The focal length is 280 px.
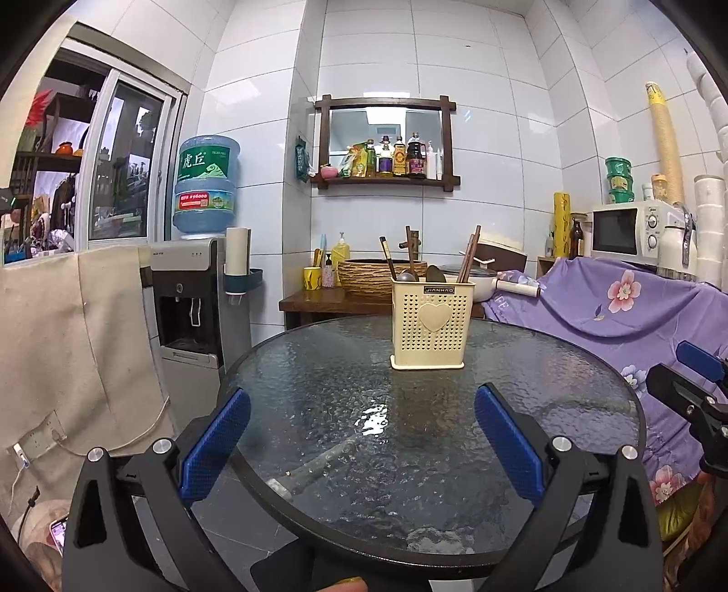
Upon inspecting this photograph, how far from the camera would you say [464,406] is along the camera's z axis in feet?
1.174

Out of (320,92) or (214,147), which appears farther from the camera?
(320,92)

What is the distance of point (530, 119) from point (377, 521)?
192.8cm

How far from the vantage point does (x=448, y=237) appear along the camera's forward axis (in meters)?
1.404

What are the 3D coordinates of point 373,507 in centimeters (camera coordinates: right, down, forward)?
(0.9, 17.6, 19.8)

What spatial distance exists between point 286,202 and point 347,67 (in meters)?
1.036

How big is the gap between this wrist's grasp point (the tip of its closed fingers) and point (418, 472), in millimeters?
181

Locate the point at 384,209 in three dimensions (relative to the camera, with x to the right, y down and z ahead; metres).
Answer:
(0.112, -0.507, 1.405)

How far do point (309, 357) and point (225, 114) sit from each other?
48.46 inches

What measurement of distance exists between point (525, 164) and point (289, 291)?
1.468m

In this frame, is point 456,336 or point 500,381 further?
point 456,336

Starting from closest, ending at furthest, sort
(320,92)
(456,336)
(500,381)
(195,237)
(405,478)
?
(405,478) < (500,381) < (456,336) < (195,237) < (320,92)

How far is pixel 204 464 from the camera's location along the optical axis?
0.069m

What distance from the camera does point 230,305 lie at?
978mm

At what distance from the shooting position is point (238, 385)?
40.8 centimetres

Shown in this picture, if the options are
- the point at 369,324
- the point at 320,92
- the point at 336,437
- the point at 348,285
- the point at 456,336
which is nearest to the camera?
the point at 336,437

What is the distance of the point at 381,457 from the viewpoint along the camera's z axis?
10.50 inches

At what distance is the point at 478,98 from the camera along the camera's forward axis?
3.922 feet

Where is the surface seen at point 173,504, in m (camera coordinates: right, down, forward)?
(-0.048, 0.050, 0.044)

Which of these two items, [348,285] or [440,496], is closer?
[440,496]

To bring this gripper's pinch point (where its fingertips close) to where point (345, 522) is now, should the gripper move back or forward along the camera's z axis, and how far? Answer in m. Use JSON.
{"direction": "forward", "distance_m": 0.050}

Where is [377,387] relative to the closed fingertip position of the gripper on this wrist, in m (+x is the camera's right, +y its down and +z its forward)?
(0.023, 0.092, 0.292)

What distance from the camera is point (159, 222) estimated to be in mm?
918

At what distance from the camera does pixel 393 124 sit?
1.299 meters

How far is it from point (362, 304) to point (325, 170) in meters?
0.754

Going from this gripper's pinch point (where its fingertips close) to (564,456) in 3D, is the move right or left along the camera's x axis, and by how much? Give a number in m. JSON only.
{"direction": "right", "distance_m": 0.059}

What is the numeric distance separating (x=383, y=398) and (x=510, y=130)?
1.643 meters
